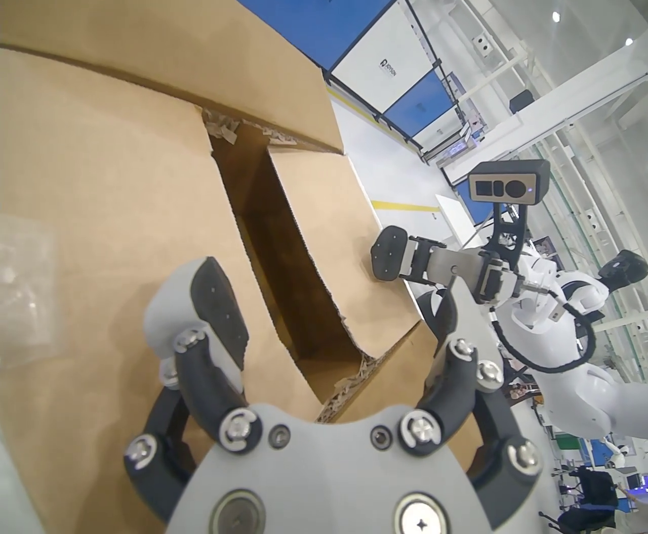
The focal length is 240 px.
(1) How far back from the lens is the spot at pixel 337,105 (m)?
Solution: It's roughly 2.80 meters from the lens.
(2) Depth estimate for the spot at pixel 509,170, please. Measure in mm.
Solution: Roughly 223 millimeters.
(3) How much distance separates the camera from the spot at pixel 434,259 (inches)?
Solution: Around 10 inches.
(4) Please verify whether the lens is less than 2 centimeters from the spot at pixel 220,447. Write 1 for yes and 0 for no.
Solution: 0
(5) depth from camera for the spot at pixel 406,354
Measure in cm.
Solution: Its depth is about 22 centimeters.
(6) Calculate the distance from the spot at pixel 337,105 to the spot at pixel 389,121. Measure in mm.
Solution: ~1425 millimeters
